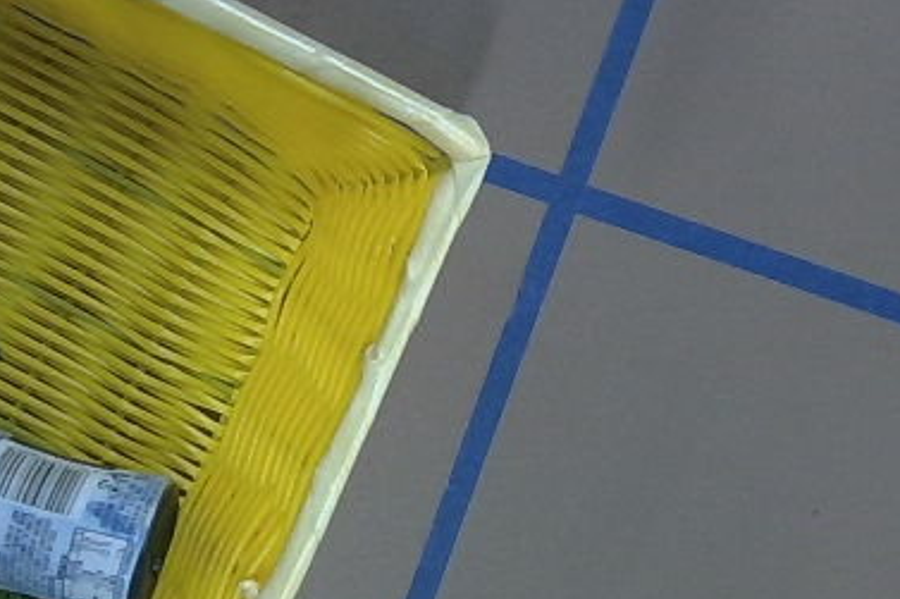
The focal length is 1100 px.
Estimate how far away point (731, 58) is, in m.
0.371
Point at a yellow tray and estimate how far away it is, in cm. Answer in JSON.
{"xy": [368, 371], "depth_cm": 30.8}
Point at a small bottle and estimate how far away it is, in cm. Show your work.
Pixel: (34, 523)
Edge pixels: (9, 593), (48, 455)
Span in the image = sqrt((48 - 9)^2 + (593 - 455)^2) = 143 px
Actual span: about 4.3 cm
Distance = focal length * actual span / span in the image = 1100 * 4.3 / 143 = 33.1 cm
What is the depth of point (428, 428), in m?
0.386
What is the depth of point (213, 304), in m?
0.365
